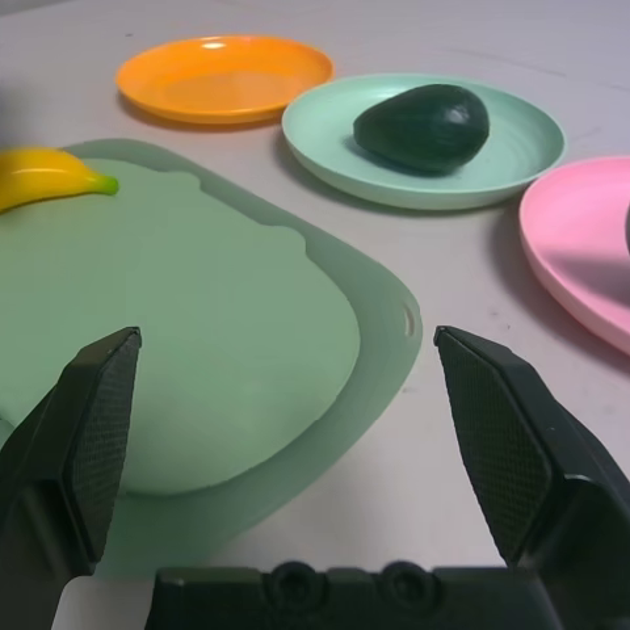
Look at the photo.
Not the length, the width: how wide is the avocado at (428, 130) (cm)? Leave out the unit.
5.4
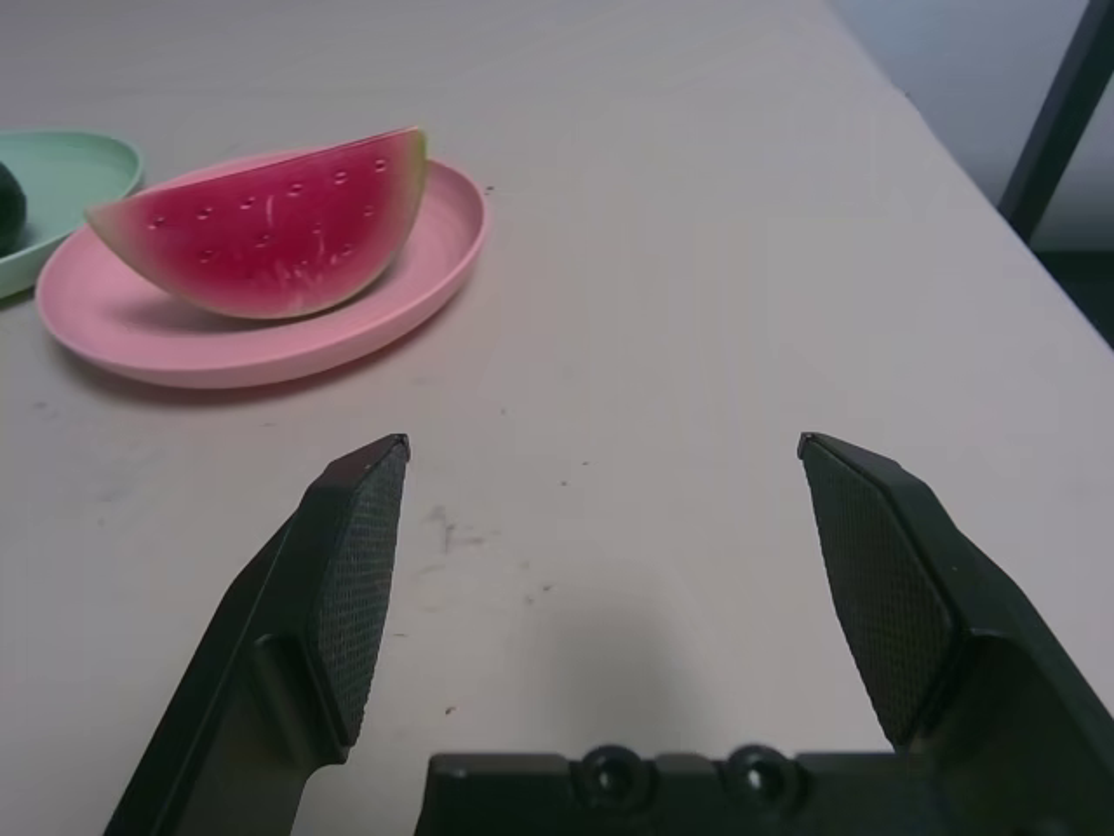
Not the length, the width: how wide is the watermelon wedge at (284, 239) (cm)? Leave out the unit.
6.0
